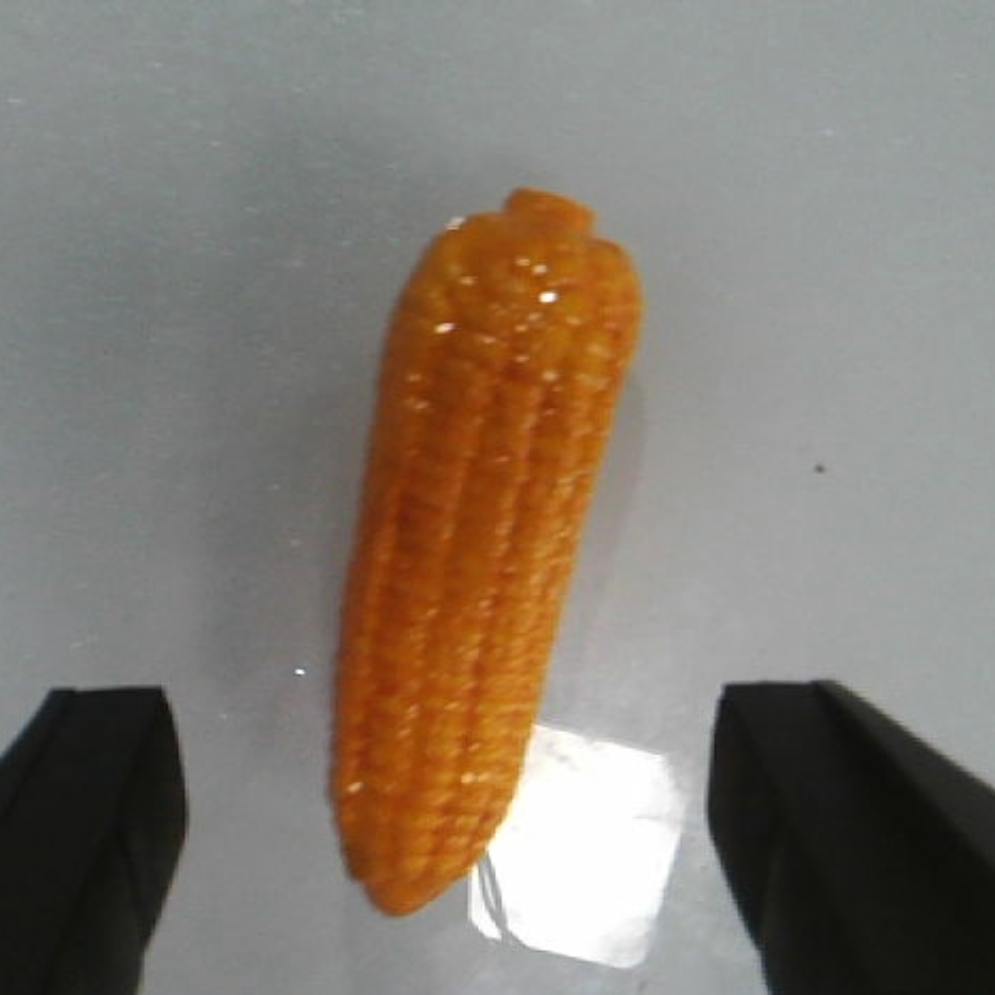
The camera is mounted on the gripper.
The estimated length of the corn is thirteen centimetres.
The corn is approximately four centimetres in width.
